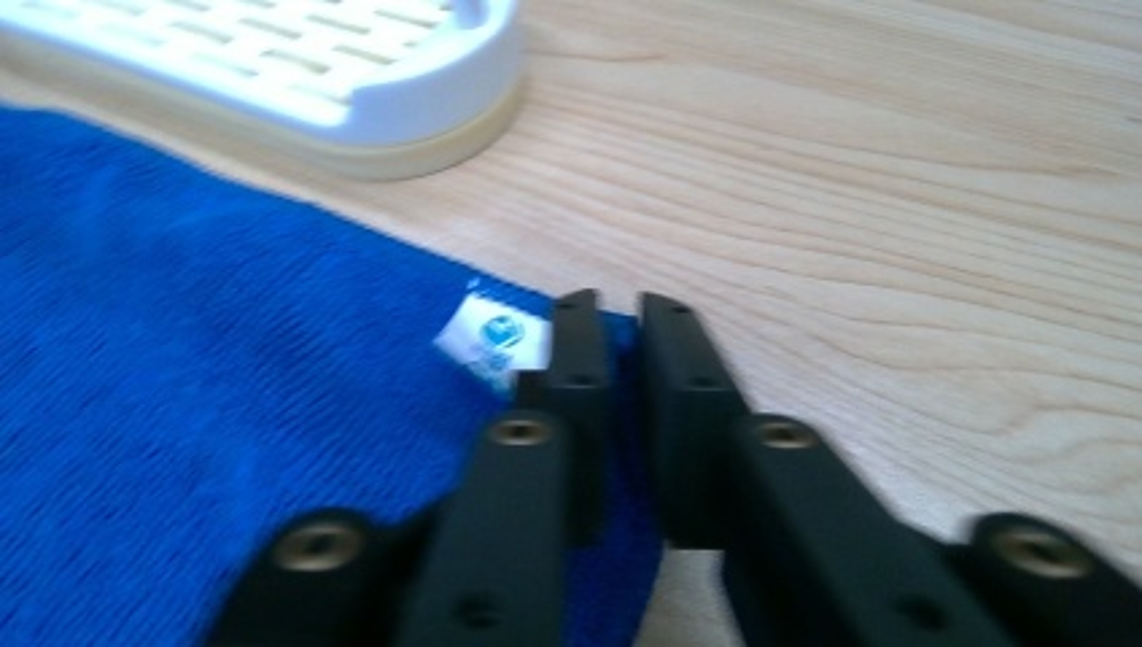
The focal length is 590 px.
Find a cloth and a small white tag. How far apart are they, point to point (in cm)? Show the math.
Cloth: at (235, 394), depth ~ 11.1 cm
Small white tag: at (494, 338), depth ~ 11.5 cm
Difference in the image plane ~ 5.0 cm
Depth difference = 11.5 - 11.1 = 0.4 cm
Total distance = sqrt(difference in the image plane**2 + depth difference**2) = sqrt(5.0**2 + 0.4**2) = 5.0 cm
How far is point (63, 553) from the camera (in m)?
0.098
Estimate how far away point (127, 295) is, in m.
0.123
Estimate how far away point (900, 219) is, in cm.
13.4
